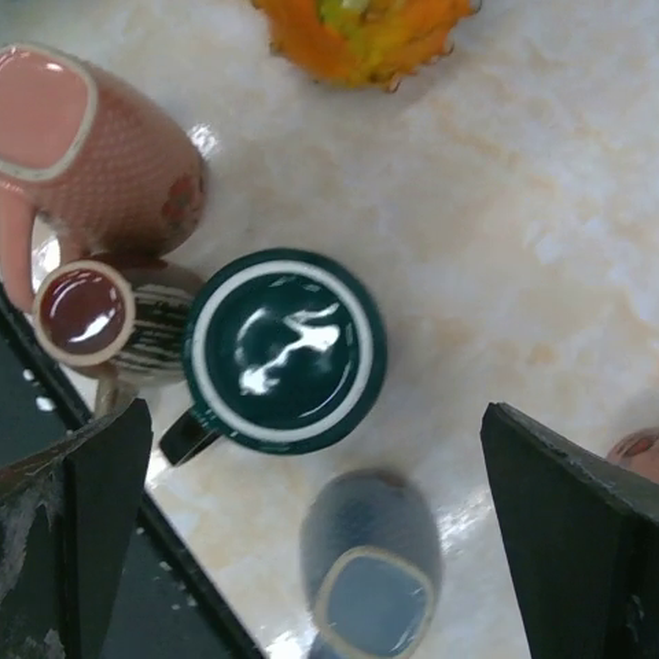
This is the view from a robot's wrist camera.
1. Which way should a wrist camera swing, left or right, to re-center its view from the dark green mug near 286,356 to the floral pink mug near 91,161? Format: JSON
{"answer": "left"}
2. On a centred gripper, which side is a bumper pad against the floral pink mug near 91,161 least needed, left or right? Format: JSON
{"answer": "right"}
